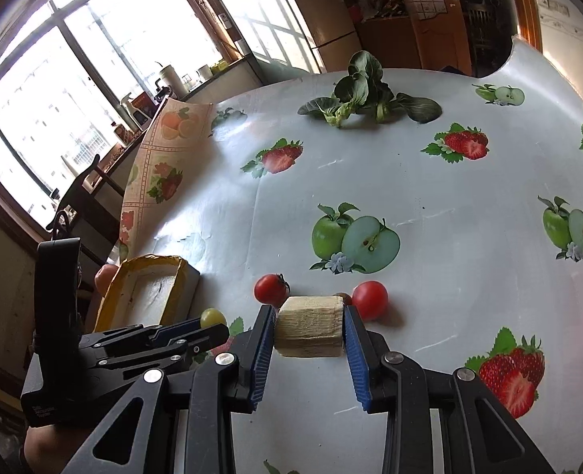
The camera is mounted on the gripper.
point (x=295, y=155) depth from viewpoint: 33.4 cm
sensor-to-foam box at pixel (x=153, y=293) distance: 34.4 cm
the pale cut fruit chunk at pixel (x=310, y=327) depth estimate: 11.3 cm
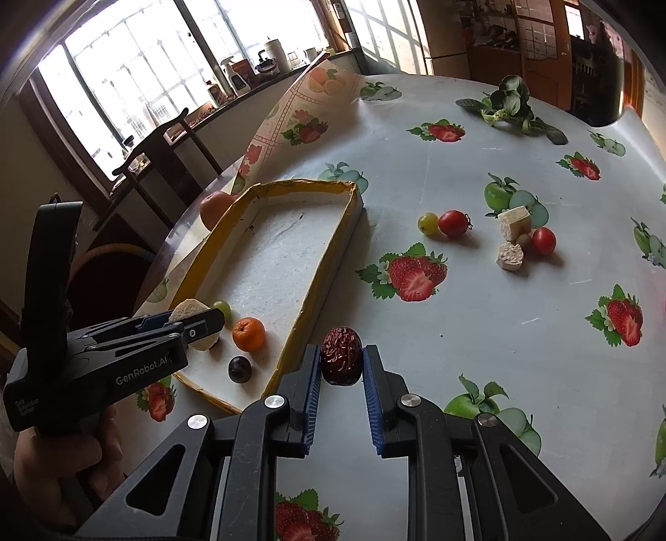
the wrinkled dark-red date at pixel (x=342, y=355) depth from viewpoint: 11.1 cm
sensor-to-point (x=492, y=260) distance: 23.6 cm
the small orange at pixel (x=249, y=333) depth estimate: 24.2 cm
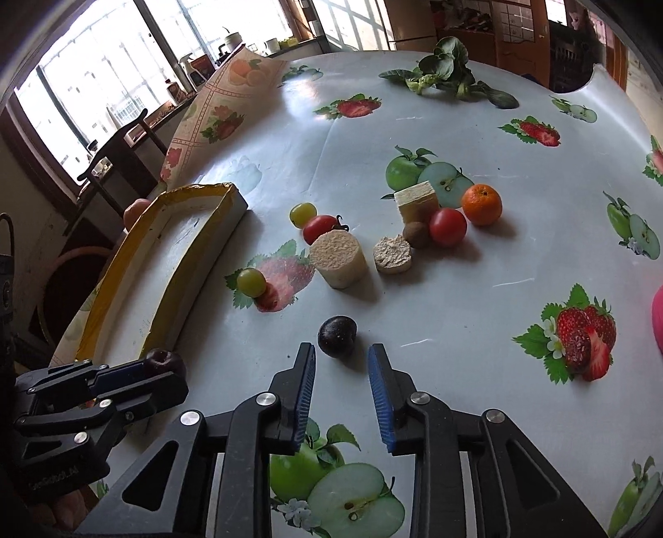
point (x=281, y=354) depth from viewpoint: 18.1 cm
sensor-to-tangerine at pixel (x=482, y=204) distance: 17.1 cm
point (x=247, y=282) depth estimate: 20.3 cm
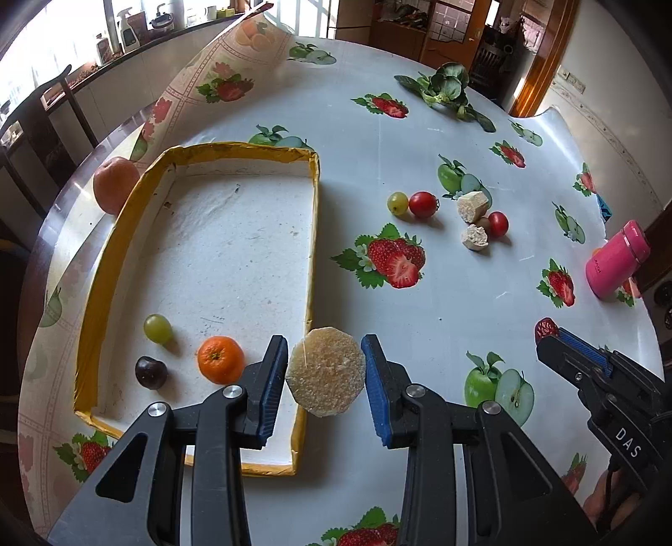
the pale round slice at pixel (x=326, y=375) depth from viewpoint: 10.0 cm
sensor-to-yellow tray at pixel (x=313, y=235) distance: 19.9 cm
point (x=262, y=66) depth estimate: 33.7 cm
